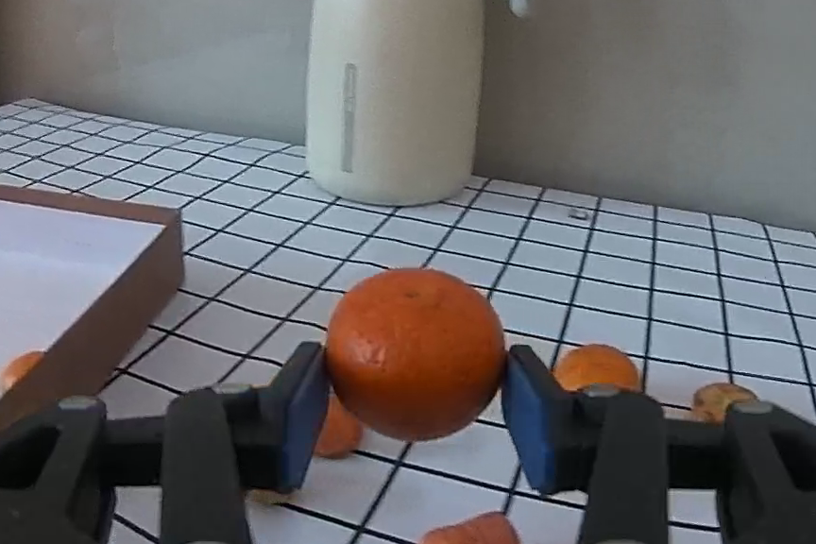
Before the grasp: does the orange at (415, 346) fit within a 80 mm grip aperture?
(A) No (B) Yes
B
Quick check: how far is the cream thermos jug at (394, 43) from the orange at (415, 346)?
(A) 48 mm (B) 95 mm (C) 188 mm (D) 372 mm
D
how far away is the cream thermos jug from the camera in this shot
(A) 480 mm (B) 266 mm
A
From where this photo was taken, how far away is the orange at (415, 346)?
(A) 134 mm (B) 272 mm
A
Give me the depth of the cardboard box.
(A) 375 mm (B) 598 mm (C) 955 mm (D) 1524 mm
A
